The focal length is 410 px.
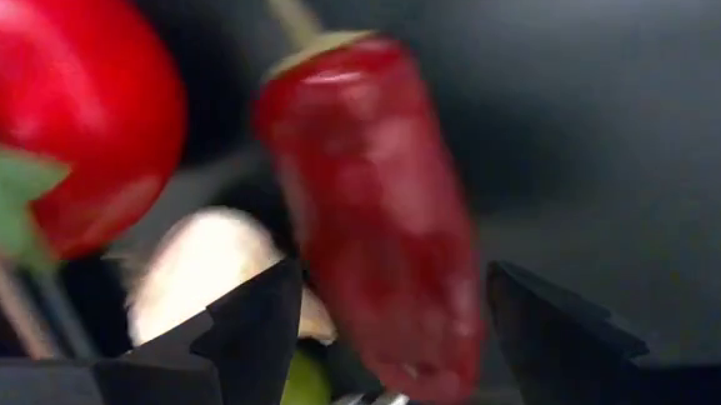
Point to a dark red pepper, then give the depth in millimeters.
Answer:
(379, 218), 96 millimeters

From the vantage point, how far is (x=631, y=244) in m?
0.127

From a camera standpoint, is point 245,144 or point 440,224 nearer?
point 440,224

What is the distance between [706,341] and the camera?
137 mm

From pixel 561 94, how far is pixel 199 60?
10.5 centimetres

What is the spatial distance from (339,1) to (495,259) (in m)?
0.093

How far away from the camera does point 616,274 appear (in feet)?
0.433

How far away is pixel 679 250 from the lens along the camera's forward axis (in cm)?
12.6

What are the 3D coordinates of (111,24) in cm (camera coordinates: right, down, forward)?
(-5.4, -3.9, 8.8)

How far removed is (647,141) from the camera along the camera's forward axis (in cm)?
11.5

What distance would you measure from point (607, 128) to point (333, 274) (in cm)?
8.8

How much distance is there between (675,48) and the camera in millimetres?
105

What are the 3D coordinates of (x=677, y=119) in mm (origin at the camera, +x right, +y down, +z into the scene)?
(89, -23, 112)

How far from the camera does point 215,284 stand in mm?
109

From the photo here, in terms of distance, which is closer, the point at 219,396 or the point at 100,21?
the point at 219,396

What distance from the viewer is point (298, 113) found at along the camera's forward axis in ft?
0.298

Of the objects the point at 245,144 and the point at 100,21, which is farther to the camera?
the point at 245,144

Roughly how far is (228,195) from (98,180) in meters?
0.050

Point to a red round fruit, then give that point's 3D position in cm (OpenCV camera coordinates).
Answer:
(61, 118), at (-6.0, -1.7, 8.1)

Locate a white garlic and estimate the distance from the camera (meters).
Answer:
[198,274], 0.109 meters
